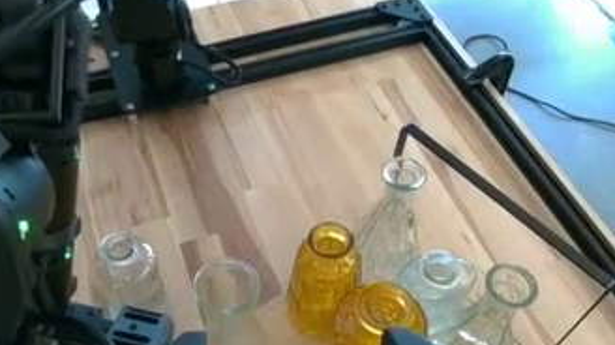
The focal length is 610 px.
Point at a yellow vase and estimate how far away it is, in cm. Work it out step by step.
Position in the image: (325, 278)
Edge pixels: (292, 271), (354, 285)
Apparent span = √((354 − 292)² + (285 − 271)²) = 64 px
Actual span ≈ 5.2 cm
Distance = focal length × actual span / apparent span = 610 × 5.2 / 64 = 49.6 cm
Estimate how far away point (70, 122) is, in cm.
28.6
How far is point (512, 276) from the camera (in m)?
0.439
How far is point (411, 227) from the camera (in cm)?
52.9
